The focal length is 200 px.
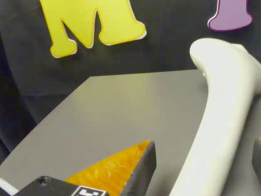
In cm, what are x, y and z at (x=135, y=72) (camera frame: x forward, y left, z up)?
(65.3, -1.5, 9.4)

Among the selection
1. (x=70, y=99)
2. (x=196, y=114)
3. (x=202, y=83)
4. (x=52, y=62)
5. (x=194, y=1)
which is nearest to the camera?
(x=196, y=114)

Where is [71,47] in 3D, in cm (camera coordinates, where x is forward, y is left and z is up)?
(65.1, 20.7, 17.8)

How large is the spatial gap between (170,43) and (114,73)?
21.7 cm

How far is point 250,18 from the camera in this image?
0.460m

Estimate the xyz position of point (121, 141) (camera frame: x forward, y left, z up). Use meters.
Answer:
(0.214, 0.012, -0.053)

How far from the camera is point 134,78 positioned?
34.7 centimetres

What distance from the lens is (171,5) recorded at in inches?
19.99

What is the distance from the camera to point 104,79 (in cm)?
38.5

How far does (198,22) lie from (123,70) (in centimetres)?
28.9

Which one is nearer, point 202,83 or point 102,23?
point 202,83

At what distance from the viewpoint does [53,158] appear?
8.61 inches

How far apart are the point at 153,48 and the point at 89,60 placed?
22.1 cm

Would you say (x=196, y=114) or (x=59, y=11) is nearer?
(x=196, y=114)

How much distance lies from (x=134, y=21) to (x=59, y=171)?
507 mm

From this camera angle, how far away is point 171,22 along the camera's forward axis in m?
0.536

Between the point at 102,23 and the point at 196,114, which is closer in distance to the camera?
the point at 196,114

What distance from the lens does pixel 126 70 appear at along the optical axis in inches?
25.83

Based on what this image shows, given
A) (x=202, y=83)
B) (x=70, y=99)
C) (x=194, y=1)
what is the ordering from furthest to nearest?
(x=194, y=1) > (x=70, y=99) > (x=202, y=83)

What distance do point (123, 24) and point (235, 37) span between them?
1.109ft

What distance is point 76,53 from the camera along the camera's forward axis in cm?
66.2

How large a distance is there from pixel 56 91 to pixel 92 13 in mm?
369

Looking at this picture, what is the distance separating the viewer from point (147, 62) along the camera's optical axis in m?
0.625
